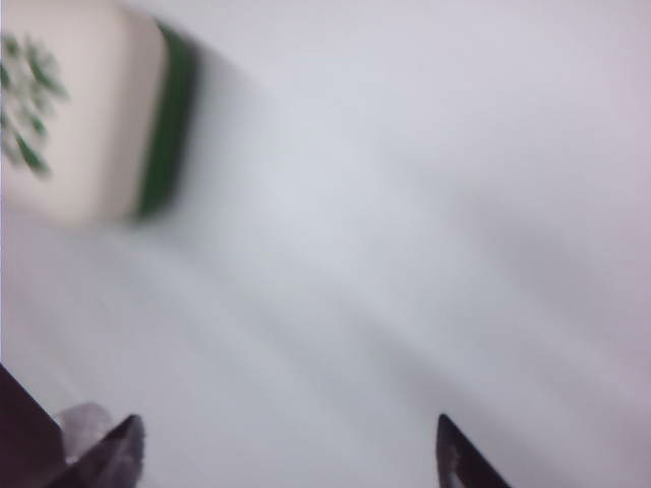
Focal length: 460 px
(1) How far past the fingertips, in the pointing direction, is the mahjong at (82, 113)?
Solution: Approximately 12.3 cm
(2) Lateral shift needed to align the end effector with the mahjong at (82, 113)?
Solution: Left by 9.4 cm
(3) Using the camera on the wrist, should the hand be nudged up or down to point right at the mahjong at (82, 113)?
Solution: Up
